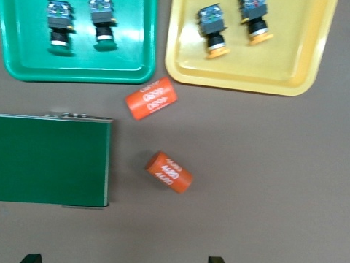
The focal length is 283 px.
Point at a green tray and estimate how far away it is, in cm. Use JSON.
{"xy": [79, 63], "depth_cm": 49.3}
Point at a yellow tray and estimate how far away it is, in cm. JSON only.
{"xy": [254, 68], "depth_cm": 50.4}
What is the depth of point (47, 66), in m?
0.49
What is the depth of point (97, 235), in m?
0.59
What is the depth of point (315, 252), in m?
0.62
